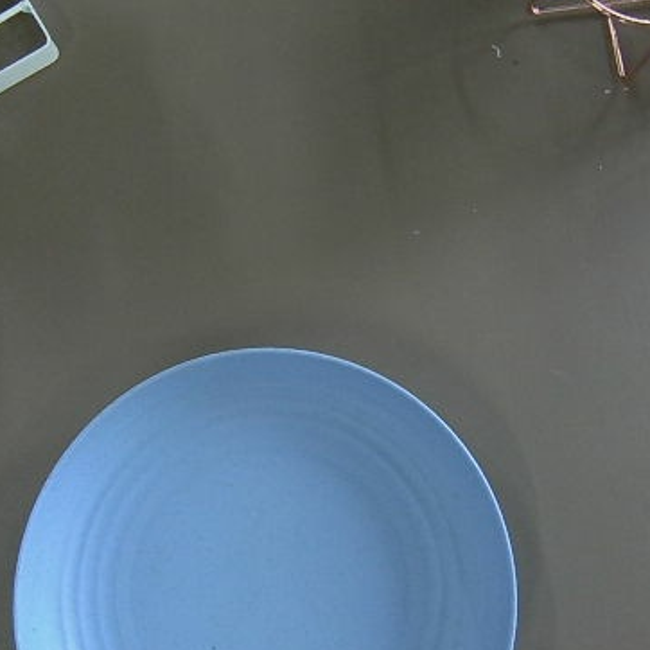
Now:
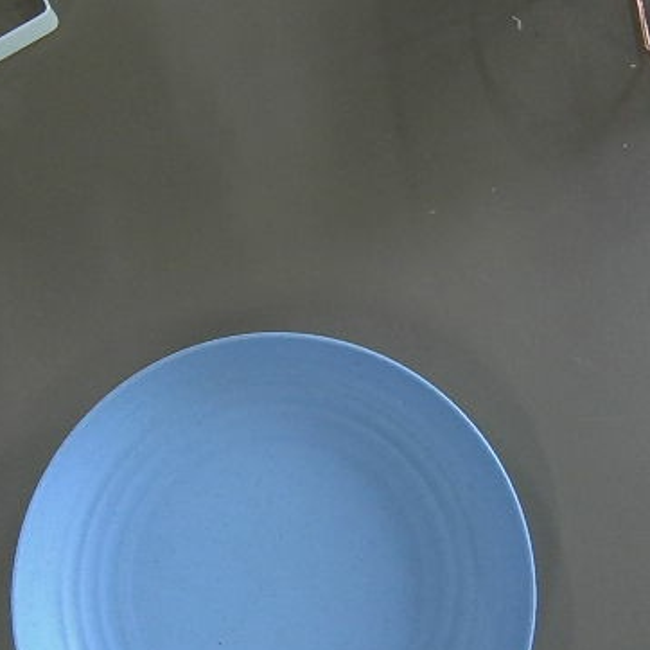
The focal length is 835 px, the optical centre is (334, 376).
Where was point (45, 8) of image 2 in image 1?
[46, 40]
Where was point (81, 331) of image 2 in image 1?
[80, 348]
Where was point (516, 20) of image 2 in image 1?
[496, 49]
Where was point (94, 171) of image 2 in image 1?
[92, 195]
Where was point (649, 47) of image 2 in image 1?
[622, 74]
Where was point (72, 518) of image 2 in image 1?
[71, 527]
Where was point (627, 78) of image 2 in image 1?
[602, 103]
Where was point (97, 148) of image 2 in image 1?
[96, 173]
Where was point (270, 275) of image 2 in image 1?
[261, 294]
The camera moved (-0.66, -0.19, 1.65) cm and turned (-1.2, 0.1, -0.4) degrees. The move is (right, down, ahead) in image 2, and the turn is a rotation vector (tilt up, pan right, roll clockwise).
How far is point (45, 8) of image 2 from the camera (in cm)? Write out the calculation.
In image 1: (46, 40)
Lens distortion: small
Corrected for the turn = (46, 40) rotated by (1.2, -0.1, 0.4) degrees = (44, 17)
Parallax in y = 17 - 8 = 9 px, too small to triangulate
Estimated depth ~ 40.4 cm
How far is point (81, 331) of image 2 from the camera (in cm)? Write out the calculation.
In image 1: (80, 348)
Lens distortion: small
Corrected for the turn = (80, 348) rotated by (1.2, -0.1, 0.4) degrees = (78, 329)
Parallax in x = 78 - 81 = -3 px, too small to triangulate
Estimated depth ~ 39.4 cm
